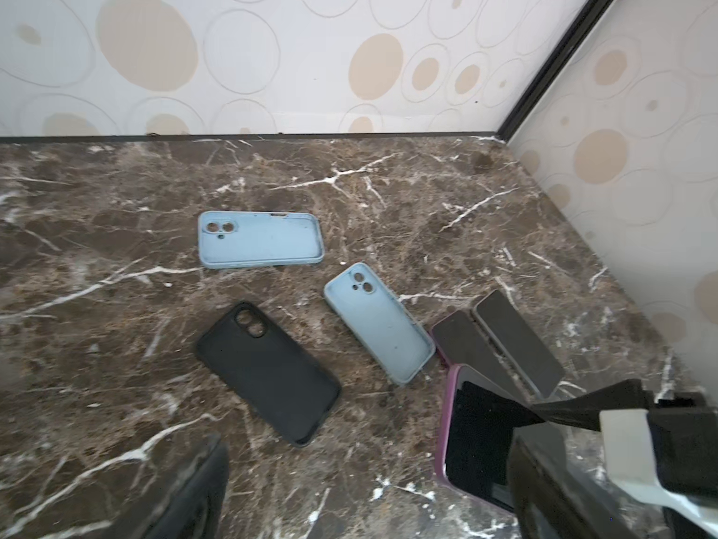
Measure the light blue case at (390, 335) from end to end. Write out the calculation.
Physical size ≈ 15.1 cm
Opposite edges: (340, 274), (419, 369)
Size in the image = √((419 - 340)² + (369 - 274)²) = 124 px
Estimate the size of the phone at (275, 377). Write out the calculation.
Physical size ≈ 14.9 cm
Opposite edges: (215, 323), (323, 419)
Size in the image = √((323 - 215)² + (419 - 323)²) = 144 px
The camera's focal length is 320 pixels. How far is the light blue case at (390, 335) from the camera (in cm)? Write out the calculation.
Depth = focal length · physical size / size in the image = 320 · 15.1 / 124 = 39.0 cm
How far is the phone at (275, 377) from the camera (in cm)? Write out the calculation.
Depth = focal length · physical size / size in the image = 320 · 14.9 / 144 = 33.1 cm
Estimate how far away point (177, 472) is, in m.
0.077
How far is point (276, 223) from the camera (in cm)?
43.0
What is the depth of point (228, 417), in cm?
30.1
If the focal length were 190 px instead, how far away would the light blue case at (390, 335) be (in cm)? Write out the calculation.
Depth = focal length · physical size / size in the image = 190 · 15.1 / 124 = 23.1 cm
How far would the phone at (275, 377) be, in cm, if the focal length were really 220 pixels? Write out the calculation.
Depth = focal length · physical size / size in the image = 220 · 14.9 / 144 = 22.8 cm
